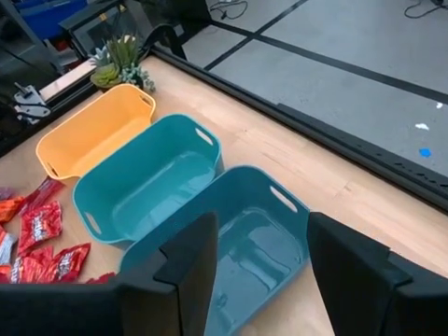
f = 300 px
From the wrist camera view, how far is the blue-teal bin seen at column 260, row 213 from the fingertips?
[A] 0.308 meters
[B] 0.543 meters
A

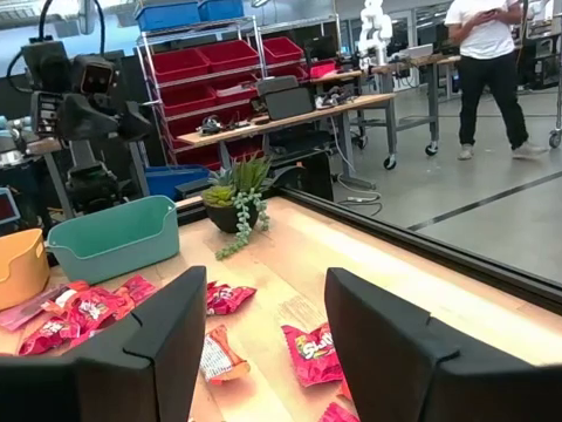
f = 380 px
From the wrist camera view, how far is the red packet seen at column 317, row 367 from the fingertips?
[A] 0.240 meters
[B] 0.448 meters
A

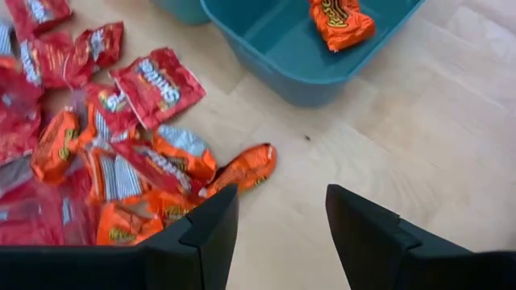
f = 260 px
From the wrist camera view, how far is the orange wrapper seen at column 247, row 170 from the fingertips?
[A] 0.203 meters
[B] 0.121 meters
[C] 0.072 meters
B

